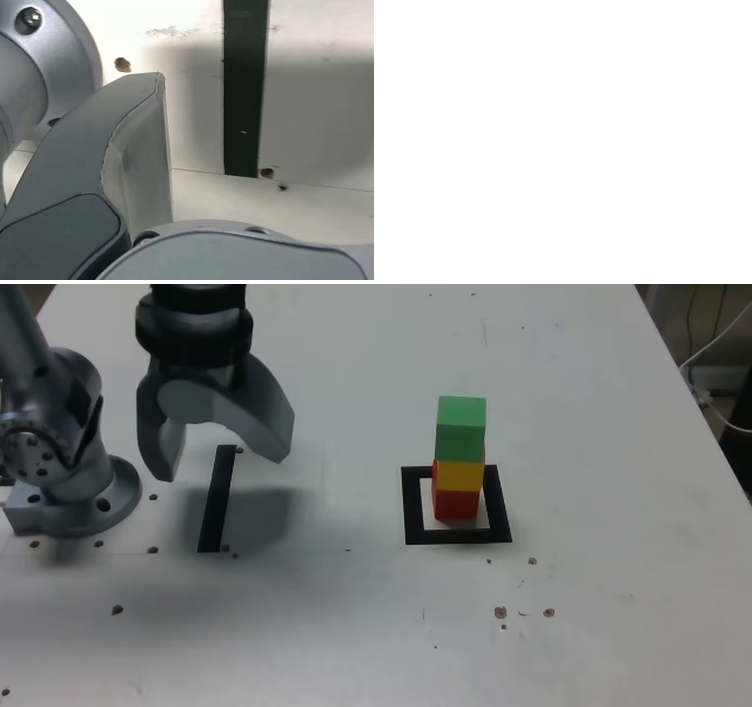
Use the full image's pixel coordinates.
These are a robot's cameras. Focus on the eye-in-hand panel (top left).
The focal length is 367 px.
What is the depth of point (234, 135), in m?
0.20
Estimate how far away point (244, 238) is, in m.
0.06
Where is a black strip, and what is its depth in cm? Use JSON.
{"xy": [246, 25], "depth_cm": 16.4}
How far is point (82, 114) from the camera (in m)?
0.10
